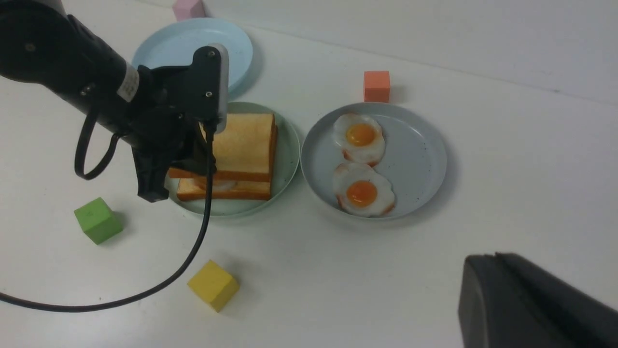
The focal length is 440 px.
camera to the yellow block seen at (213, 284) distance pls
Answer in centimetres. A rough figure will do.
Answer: Approx. 46 cm
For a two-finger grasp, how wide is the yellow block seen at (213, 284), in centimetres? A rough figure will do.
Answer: Approx. 5 cm
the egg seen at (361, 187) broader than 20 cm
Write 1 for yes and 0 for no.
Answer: 0
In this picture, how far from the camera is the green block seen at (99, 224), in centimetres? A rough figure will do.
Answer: Approx. 51 cm
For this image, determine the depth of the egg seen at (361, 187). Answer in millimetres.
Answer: Approx. 551 mm
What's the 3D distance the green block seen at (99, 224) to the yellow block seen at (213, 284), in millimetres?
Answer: Approx. 161 mm
